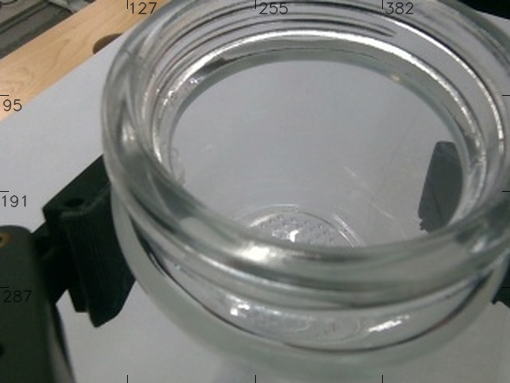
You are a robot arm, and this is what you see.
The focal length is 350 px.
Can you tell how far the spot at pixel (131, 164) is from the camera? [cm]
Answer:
Approximately 8.0 centimeters
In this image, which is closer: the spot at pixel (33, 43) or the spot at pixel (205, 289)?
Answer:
The spot at pixel (205, 289)
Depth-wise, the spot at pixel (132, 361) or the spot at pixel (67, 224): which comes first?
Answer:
The spot at pixel (67, 224)
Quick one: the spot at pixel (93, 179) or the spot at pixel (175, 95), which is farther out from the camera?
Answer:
The spot at pixel (175, 95)
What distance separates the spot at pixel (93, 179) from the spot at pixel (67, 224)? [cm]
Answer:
Approximately 1.4 centimeters
